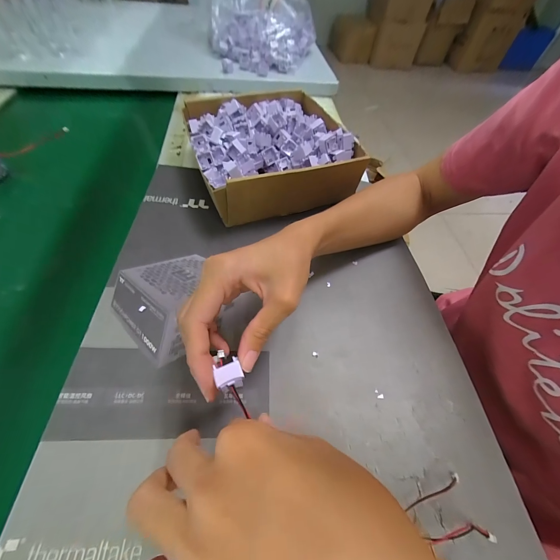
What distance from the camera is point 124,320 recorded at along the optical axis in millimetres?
249

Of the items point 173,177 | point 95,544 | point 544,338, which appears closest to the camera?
point 95,544

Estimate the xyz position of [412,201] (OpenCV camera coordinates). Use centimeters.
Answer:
(16.6, -9.9, 32.4)

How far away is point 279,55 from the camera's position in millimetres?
573

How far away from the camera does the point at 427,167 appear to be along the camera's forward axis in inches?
13.11

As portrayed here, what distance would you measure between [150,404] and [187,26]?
0.838 m

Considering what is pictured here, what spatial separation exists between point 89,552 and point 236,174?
1.093 ft

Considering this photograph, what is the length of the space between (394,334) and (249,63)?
64.5cm

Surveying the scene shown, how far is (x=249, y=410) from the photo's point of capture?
0.217m

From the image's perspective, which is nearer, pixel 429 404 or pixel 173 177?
pixel 429 404

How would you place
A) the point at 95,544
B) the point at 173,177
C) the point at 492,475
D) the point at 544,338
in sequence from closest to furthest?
the point at 95,544 → the point at 492,475 → the point at 544,338 → the point at 173,177

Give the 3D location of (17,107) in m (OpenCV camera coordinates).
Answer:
(-0.505, -0.332, 0.498)

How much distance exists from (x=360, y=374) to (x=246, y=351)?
4.76 inches

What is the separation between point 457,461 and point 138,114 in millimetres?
779

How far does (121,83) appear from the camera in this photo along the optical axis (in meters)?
0.505

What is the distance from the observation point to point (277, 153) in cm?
35.4

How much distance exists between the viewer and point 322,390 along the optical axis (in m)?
0.234

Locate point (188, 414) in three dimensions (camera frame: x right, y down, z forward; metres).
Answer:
(-0.075, 0.110, 0.212)

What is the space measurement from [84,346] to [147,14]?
0.805 m

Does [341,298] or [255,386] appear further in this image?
[341,298]

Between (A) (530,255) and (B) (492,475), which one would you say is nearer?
(B) (492,475)

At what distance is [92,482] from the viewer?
18.3cm

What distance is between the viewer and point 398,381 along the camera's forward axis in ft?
0.803
